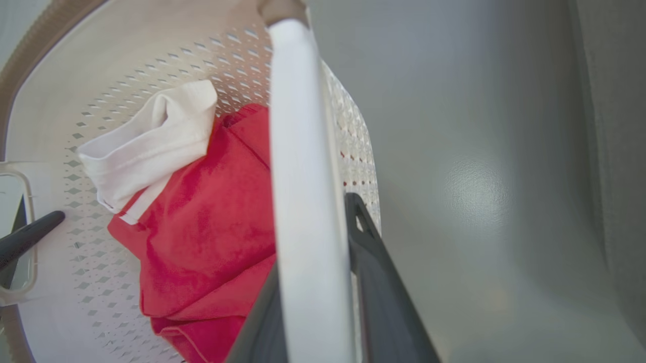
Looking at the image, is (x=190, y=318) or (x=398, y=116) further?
(x=398, y=116)

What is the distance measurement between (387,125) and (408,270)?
0.656 ft

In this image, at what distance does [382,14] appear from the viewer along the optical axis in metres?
0.359

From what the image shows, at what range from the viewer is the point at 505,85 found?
11.53 inches

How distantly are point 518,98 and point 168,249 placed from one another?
0.390 metres

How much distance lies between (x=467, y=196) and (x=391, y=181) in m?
0.094

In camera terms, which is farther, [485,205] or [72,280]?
[485,205]

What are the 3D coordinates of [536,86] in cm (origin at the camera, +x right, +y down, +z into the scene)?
(25.0, -11.0, 27.9)

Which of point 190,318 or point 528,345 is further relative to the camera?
point 528,345

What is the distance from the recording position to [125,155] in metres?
0.165

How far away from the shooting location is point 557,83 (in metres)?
0.271

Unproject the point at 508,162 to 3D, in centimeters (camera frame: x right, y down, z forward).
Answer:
(22.2, -2.2, 29.0)

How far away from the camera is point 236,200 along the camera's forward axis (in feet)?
0.587

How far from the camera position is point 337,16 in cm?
38.5

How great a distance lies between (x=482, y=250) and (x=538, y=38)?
0.860 feet

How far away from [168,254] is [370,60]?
1.133 feet

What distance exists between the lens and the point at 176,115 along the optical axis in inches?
6.50

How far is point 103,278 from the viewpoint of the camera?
211 millimetres

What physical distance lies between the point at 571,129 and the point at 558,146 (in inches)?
0.89

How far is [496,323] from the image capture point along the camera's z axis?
29.1 centimetres

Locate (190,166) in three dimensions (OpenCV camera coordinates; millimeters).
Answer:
(-98, -11, 183)
